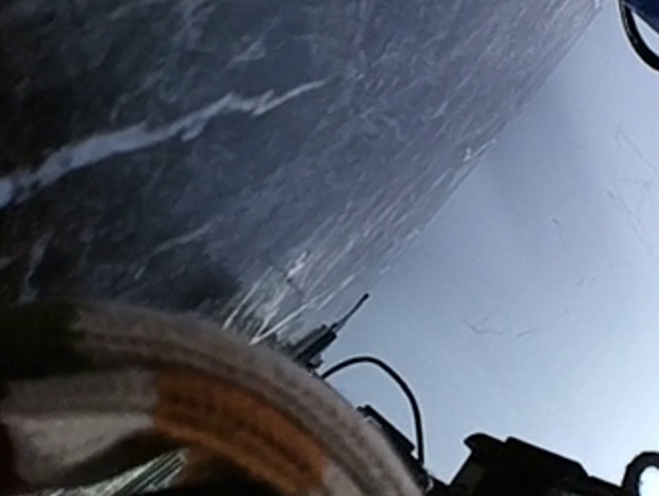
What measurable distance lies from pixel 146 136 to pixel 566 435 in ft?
2.58

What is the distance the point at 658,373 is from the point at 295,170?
711 millimetres

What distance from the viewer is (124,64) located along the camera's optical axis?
68mm

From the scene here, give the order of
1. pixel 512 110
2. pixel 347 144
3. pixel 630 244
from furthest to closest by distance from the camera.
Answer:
pixel 630 244
pixel 512 110
pixel 347 144

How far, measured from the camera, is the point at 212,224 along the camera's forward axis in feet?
0.43

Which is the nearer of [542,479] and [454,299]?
[542,479]

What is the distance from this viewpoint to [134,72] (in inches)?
2.76

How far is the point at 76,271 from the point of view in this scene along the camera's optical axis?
0.316ft

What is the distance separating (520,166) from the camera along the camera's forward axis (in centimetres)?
71.5

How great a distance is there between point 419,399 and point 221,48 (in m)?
0.76

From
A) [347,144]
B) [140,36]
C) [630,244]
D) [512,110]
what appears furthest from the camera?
[630,244]

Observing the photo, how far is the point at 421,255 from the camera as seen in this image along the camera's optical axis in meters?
0.77

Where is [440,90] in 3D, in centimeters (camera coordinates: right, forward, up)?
(3.8, 22.2, 5.2)

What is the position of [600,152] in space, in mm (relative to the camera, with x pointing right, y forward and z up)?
(291, 691, 98)

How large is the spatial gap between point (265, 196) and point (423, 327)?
2.158 ft

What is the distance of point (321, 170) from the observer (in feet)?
0.56

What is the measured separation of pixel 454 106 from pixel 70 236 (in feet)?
0.71

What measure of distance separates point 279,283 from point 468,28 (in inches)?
4.41

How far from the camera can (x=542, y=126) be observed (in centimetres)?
69.8

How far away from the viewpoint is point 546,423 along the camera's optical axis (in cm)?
77.0

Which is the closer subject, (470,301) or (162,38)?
(162,38)

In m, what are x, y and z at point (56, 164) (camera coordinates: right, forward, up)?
(-0.030, 0.071, 0.009)

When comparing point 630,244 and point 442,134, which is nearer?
point 442,134
